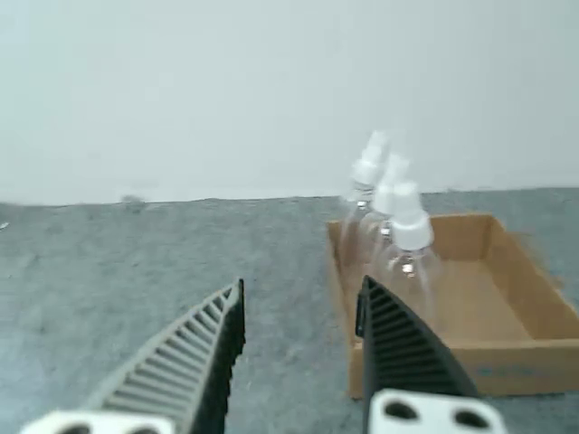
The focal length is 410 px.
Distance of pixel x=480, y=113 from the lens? 48.7 cm
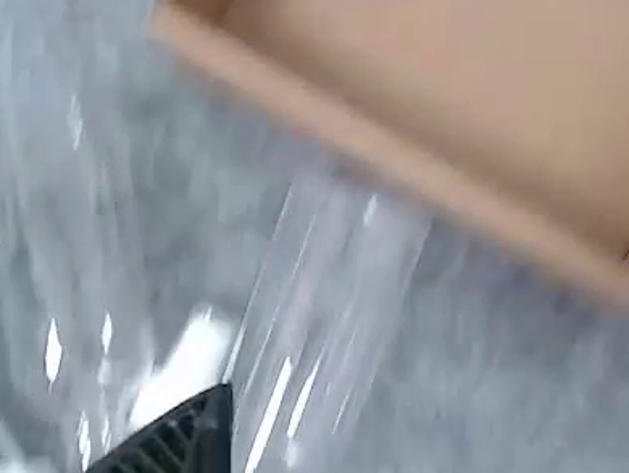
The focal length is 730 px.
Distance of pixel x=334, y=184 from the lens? 24.1 cm
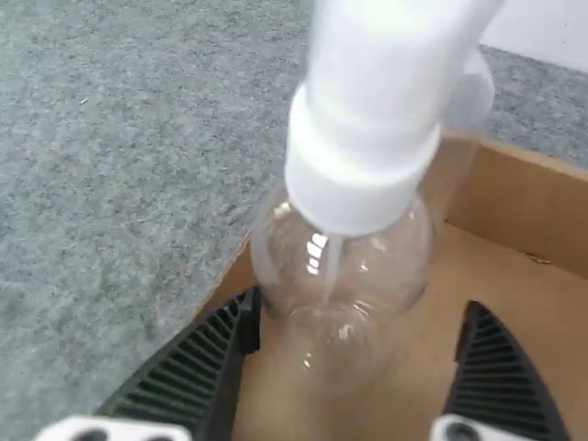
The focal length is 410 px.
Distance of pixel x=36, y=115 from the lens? 25.6 cm
